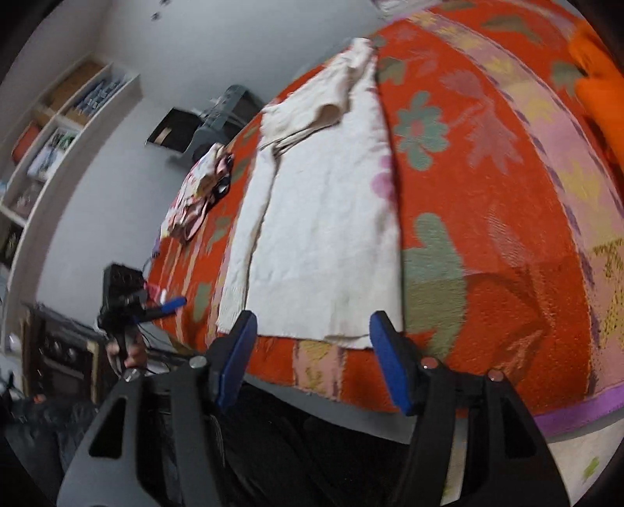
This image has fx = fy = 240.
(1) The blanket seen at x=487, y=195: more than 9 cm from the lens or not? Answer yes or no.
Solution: yes
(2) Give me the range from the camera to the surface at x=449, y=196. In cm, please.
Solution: about 15.3 cm
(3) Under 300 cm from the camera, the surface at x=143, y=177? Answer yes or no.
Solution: yes
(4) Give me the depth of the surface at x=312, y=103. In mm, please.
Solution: about 335 mm
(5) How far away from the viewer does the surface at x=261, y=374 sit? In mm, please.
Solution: about 224 mm
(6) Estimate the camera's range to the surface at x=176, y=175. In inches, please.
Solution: about 53.4 in
